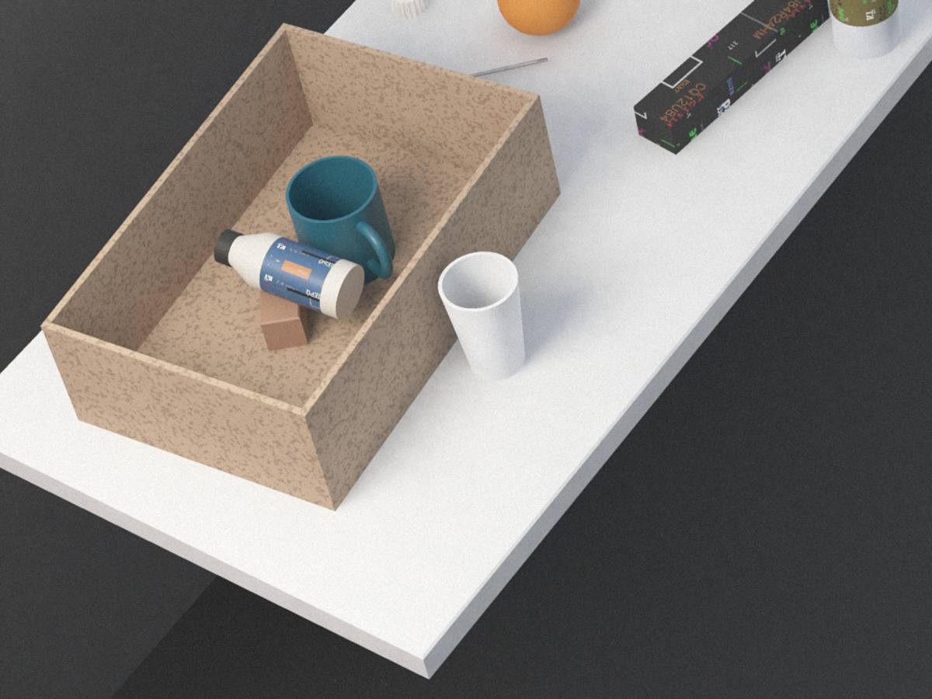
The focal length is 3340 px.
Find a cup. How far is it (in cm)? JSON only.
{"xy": [485, 312], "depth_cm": 268.6}
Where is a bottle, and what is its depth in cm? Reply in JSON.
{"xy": [293, 271], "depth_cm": 277.4}
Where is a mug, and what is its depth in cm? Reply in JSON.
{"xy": [342, 213], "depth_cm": 289.7}
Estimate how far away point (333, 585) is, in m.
2.65
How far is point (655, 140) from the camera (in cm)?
290.8
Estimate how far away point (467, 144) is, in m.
2.90
